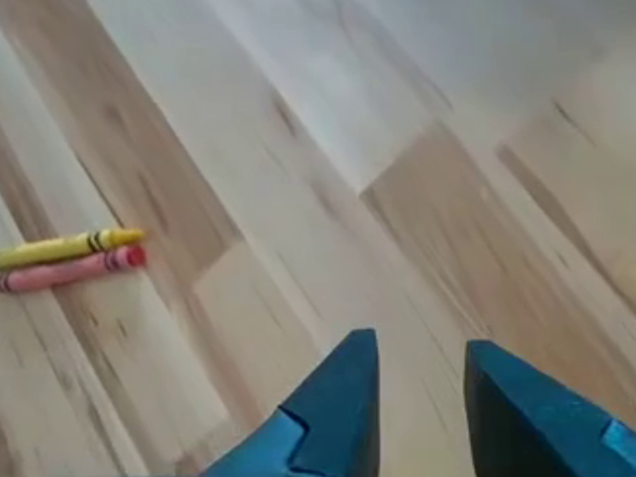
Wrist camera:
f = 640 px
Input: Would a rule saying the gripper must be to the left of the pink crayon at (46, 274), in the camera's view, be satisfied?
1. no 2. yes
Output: 1
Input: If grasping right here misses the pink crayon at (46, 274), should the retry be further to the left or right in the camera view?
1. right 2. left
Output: 2
